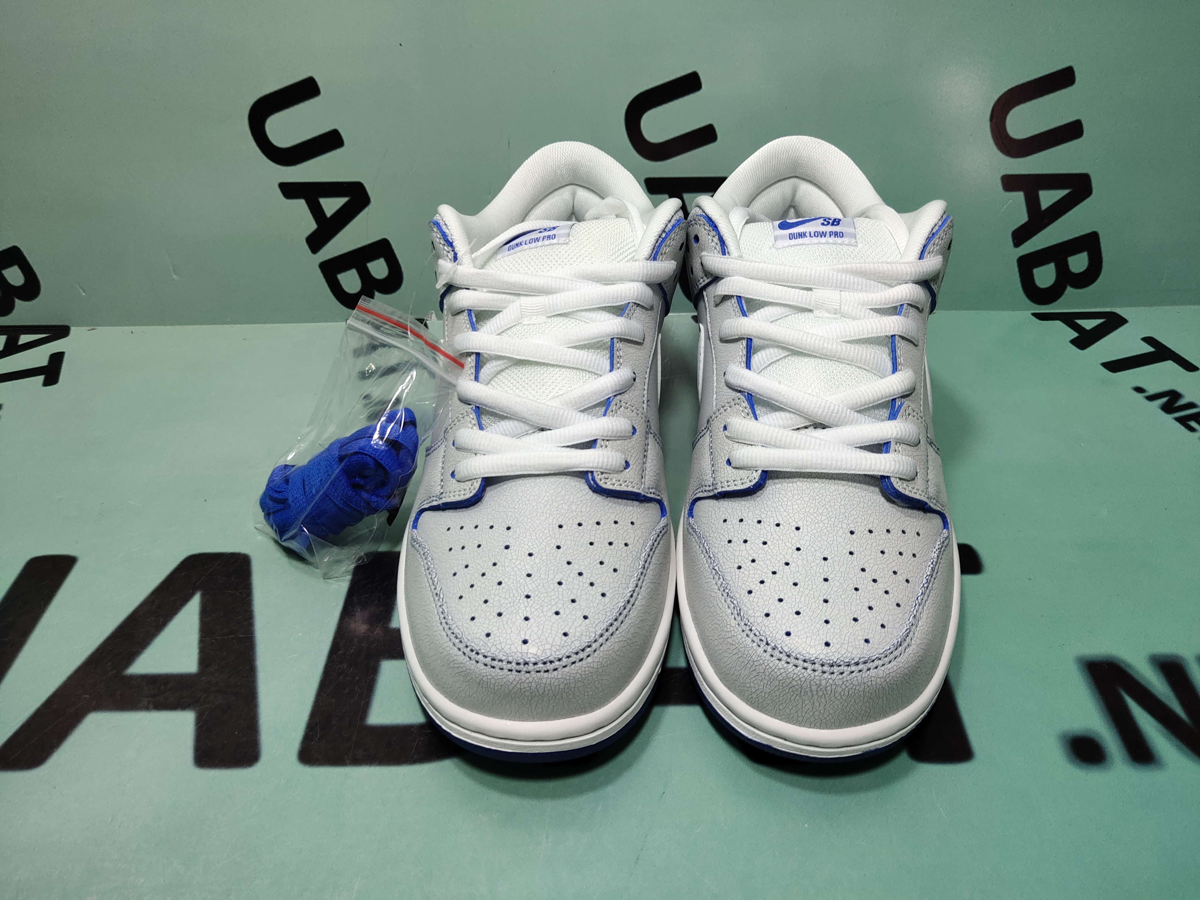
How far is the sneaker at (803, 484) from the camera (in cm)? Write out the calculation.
Edges: (818, 139), (818, 758)
Actual size parallel to the image plane ≈ 25.1 cm
Size in pixels = 758 - 139 = 619 px
Focal length ≈ 1040 px
Distance = focal length * actual size / size in pixels = 1040 * 25.1 / 619 = 42.2 cm
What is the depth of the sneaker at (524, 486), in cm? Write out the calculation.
Edges: (551, 144), (532, 759)
Actual size parallel to the image plane ≈ 25.1 cm
Size in pixels = sqrt((551 - 532)^2 + (759 - 144)^2) = 615 px
Distance = focal length * actual size / size in pixels = 1040 * 25.1 / 615 = 42.4 cm
